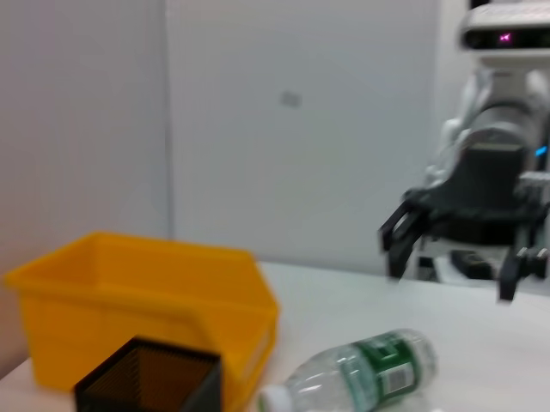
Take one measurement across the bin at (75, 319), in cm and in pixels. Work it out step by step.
Physical size ≈ 24.2 cm
Edges: (20, 302), (275, 336)
Size in pixels = √((275 - 20)² + (336 - 302)²) = 257 px
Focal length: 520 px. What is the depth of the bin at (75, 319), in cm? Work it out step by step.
Distance = focal length × physical size / size in pixels = 520 × 24.2 / 257 = 49.0 cm
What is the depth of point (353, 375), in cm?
45.4
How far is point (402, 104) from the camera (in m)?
0.759
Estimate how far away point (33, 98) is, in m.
0.536
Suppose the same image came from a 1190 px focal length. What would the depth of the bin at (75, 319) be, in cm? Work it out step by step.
Distance = focal length × physical size / size in pixels = 1190 × 24.2 / 257 = 112.1 cm
